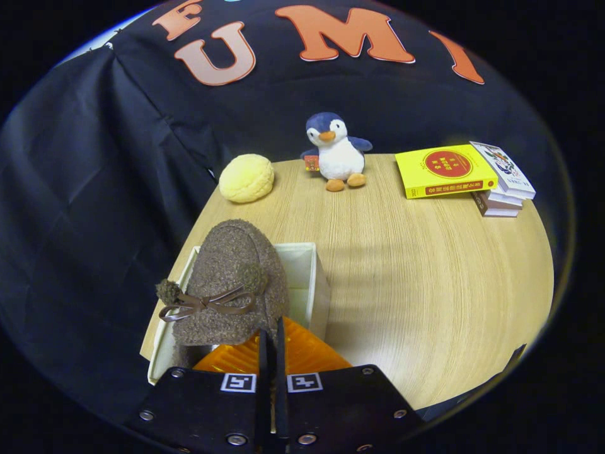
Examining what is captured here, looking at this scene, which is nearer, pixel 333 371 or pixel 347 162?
pixel 333 371

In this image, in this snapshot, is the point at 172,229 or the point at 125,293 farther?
the point at 172,229

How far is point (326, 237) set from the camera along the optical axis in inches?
18.06

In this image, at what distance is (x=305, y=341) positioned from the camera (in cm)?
10.5

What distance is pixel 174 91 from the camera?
22.69 inches

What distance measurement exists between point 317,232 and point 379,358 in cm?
33.2

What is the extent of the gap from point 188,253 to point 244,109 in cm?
65.6

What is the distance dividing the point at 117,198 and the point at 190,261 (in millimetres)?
681

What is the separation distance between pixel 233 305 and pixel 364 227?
1.250 feet

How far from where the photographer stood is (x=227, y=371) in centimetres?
7.0

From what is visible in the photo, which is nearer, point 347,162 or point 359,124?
point 347,162

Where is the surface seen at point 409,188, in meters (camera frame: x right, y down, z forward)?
(0.261, -0.106, 0.447)

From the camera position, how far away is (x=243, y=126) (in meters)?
0.759

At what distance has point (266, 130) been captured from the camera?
75.6 centimetres

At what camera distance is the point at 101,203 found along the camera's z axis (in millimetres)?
512

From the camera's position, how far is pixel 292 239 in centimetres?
47.6

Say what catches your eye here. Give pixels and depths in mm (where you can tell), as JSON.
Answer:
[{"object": "white storage box", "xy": [310, 277]}, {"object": "yellow round plush", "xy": [246, 179], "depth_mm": 526}, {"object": "penguin plush", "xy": [334, 152], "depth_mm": 495}, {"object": "wooden table", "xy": [428, 284], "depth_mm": 329}, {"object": "yellow book", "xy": [444, 170]}, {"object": "brown fuzzy shoe", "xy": [230, 277], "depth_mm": 140}]

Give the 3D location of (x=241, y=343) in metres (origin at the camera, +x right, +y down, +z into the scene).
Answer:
(-0.033, 0.078, 0.099)
